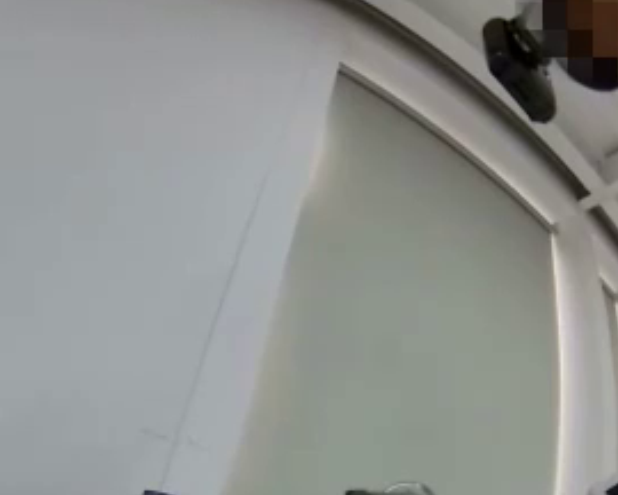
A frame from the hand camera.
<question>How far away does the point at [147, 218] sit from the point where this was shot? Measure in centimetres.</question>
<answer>61.1</answer>
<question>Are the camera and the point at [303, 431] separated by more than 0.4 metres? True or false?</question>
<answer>true</answer>
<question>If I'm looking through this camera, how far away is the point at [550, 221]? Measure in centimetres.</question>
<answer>192.2</answer>
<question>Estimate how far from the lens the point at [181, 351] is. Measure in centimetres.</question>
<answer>52.1</answer>
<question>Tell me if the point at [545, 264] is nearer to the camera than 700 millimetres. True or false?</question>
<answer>false</answer>
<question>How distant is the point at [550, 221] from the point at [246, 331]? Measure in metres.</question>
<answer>2.060</answer>
